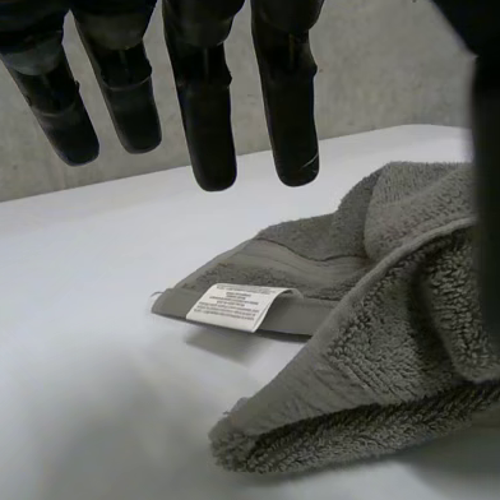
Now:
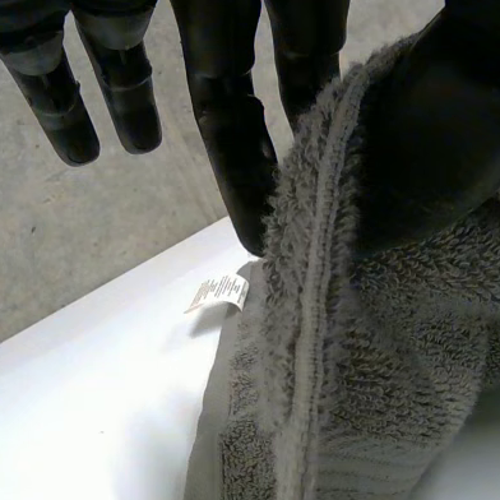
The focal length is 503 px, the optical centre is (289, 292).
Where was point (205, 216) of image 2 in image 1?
[52, 180]
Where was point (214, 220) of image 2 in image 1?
[62, 187]
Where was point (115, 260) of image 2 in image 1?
out of view
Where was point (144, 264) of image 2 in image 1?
out of view
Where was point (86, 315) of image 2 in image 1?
out of view
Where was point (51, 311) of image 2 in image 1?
out of view
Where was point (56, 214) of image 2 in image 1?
out of view
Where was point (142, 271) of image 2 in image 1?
out of view
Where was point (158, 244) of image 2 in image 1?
out of view
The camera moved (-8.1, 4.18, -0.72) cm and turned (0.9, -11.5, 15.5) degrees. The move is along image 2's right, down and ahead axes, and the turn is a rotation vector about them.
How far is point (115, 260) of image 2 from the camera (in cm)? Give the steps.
Match in image 1: out of view, so can't triangulate
Depth by eye ≈ 64.8 cm
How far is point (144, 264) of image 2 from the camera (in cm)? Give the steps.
Match in image 1: out of view, so can't triangulate
Depth by eye ≈ 64.8 cm
